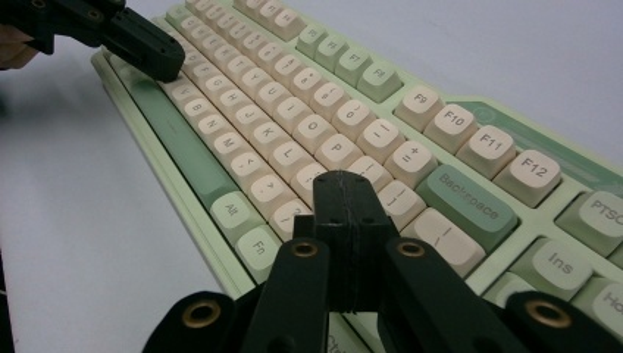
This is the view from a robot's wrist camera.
Prompt: Measure the straight-line distance from the keyboard seen at (309,125) to pixel (43,330).
Response: Straight line: 6.3 inches.

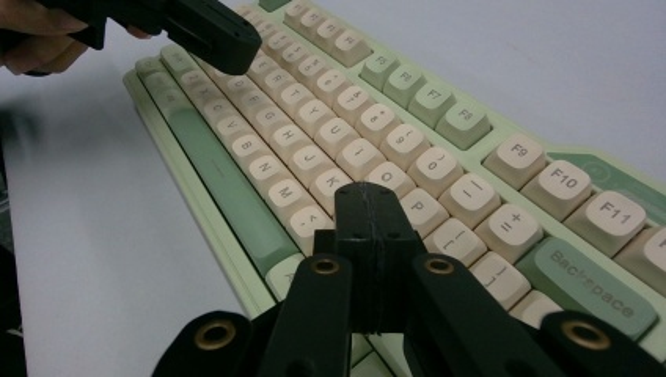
Prompt: Measure the straight-line distance from the mint green space bar seen at (228,184) to pixel (30,278).
Response: Straight line: 4.7 inches.

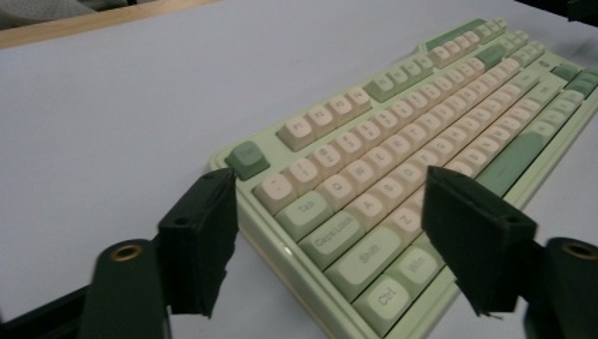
Prompt: Measure the straight-line distance from the keyboard seen at (395,163) to pixel (459,221).
Response: Straight line: 4.4 inches.

